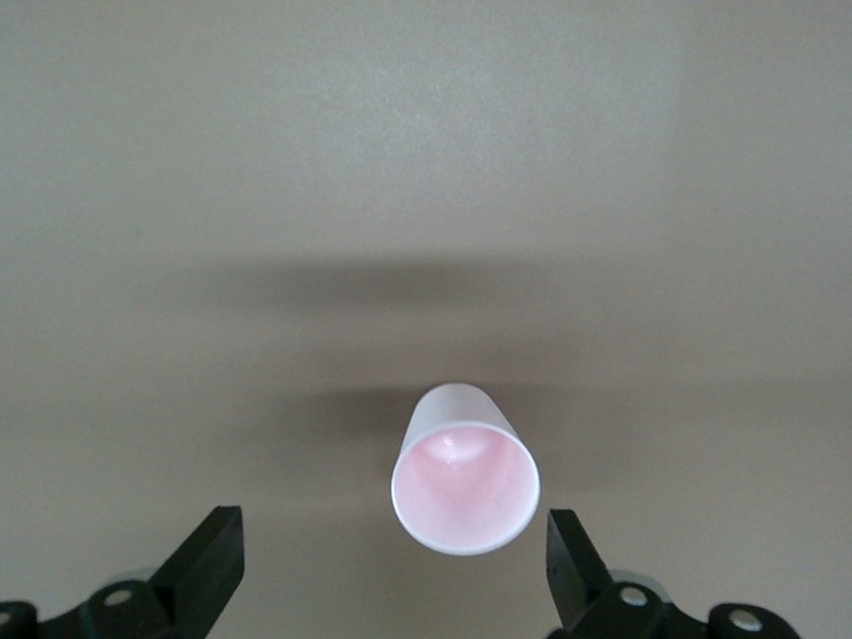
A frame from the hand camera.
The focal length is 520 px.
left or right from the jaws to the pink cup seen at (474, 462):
Right
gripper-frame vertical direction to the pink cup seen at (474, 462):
Down
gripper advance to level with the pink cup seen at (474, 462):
16 cm
